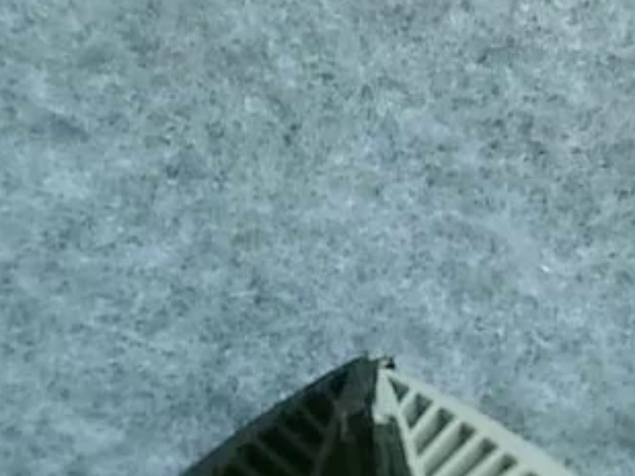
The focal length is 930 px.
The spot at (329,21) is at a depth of 133 mm.
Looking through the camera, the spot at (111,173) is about 133 mm away.
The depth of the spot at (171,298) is 131 mm.
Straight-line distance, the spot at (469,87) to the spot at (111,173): 52 mm.
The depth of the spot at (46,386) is 131 mm.
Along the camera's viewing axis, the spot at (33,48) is 134 mm out.
